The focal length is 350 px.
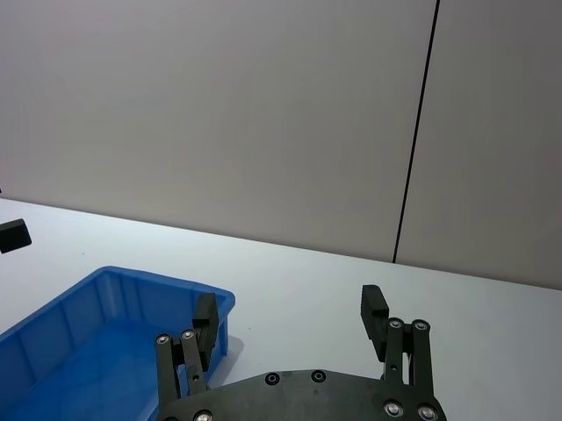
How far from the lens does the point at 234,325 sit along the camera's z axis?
429 millimetres

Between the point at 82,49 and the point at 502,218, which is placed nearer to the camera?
the point at 502,218

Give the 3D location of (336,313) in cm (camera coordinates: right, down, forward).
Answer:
(7.5, 13.5, 45.4)

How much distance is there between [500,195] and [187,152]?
497 mm

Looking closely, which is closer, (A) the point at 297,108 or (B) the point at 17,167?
(A) the point at 297,108

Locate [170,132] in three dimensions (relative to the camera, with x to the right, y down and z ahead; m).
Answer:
(-0.191, -0.138, 0.607)

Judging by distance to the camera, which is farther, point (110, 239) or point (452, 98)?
point (110, 239)

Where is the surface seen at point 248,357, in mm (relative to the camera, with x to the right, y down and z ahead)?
(-34, 163, 384)

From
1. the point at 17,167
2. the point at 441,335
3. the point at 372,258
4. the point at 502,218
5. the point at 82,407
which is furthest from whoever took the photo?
the point at 17,167

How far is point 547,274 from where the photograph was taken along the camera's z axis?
498mm

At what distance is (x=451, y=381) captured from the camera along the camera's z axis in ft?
1.18

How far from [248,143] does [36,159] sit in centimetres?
48.5

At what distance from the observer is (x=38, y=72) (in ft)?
2.09

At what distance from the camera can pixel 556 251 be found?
482 mm

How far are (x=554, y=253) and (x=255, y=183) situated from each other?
18.06 inches

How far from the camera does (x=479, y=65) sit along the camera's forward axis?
0.43m

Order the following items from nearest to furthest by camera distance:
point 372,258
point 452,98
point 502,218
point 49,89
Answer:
point 452,98, point 502,218, point 372,258, point 49,89

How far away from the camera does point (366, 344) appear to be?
40.6cm

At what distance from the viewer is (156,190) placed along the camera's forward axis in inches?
26.04

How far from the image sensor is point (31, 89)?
656 mm

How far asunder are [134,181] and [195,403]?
2.087ft

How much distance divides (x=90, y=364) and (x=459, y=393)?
1.257ft

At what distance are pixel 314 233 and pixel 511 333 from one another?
1.012 ft
